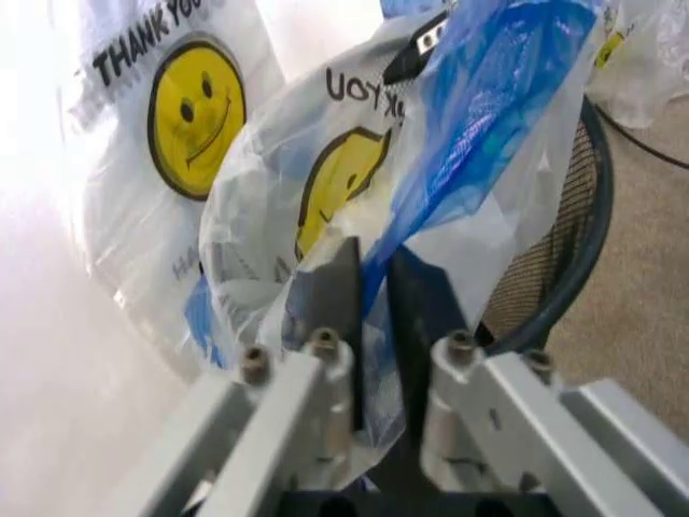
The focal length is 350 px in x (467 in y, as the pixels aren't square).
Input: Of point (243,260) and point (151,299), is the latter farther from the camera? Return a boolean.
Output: True
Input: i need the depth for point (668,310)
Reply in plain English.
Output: 45.5 centimeters, roughly.
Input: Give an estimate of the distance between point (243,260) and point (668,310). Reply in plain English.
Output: It's about 54.1 centimeters.
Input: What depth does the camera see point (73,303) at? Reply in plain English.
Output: Estimated at 31.0 centimeters.
